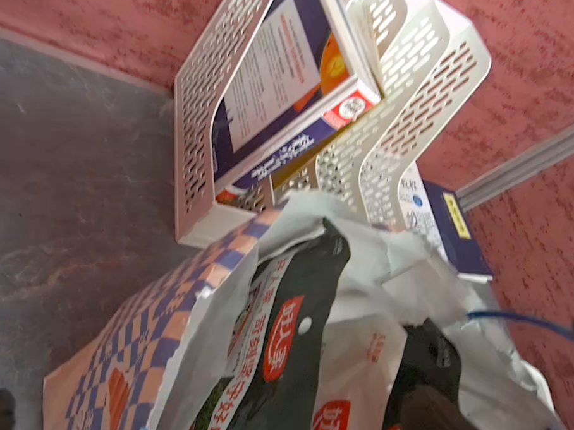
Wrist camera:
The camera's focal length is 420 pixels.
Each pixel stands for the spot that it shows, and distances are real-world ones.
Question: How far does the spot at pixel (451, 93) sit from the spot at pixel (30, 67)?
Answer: 55.5 cm

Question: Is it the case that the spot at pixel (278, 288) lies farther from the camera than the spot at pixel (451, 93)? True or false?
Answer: false

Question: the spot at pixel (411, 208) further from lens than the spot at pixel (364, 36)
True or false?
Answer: true

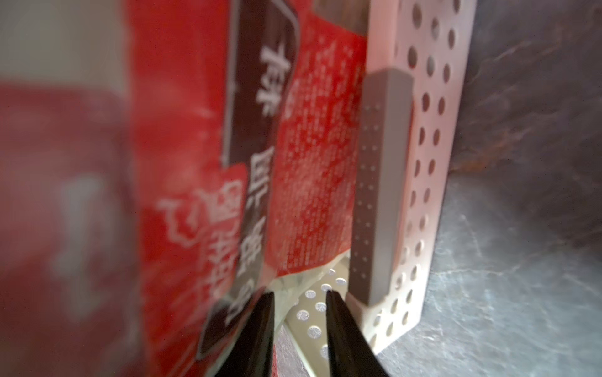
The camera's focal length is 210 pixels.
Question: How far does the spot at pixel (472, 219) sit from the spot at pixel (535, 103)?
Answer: 5.7 cm

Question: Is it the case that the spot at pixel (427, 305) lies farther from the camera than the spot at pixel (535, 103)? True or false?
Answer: true

